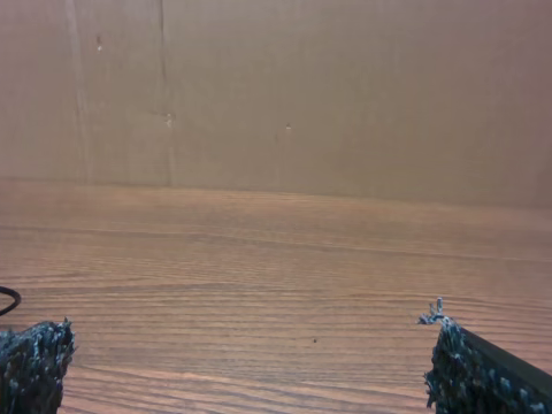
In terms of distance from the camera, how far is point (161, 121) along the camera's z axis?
23.17 inches

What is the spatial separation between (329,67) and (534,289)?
1.262ft

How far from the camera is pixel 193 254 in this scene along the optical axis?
0.450m

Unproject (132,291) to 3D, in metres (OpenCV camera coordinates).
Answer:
(-0.150, 0.089, 0.383)

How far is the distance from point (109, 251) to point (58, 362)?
390 mm

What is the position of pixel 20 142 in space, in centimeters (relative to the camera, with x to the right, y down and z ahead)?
(-43.4, -11.0, 60.4)

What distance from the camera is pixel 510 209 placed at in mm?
627

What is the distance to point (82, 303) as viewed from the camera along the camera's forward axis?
1.185 ft

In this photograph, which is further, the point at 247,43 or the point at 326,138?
the point at 326,138

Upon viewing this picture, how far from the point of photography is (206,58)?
0.548m

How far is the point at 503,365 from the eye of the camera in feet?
0.245

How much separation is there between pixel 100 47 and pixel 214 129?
0.680ft

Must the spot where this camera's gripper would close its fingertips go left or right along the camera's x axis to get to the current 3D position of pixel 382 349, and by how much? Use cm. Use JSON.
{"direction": "right", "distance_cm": 10.0}

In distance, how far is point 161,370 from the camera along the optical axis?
29.8 cm

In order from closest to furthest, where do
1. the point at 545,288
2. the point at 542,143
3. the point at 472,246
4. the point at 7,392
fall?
1. the point at 7,392
2. the point at 545,288
3. the point at 472,246
4. the point at 542,143

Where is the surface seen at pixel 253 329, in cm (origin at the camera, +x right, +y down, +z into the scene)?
(-2.1, 11.4, 34.6)

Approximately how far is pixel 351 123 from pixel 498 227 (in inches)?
10.48

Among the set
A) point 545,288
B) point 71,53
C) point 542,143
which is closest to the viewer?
point 545,288

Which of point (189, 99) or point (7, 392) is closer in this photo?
point (7, 392)

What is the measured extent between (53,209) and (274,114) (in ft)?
1.188

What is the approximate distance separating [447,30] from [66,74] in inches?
22.35

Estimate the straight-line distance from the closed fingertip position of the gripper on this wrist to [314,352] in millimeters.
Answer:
253

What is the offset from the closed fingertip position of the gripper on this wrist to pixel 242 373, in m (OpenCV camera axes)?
(-0.022, 0.101, 0.207)

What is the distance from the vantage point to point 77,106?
57.9 cm

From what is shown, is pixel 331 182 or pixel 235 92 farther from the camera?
pixel 331 182

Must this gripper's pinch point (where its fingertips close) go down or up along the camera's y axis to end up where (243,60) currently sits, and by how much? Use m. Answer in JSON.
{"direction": "up", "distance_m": 0.252}

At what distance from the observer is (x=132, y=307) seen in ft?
1.186
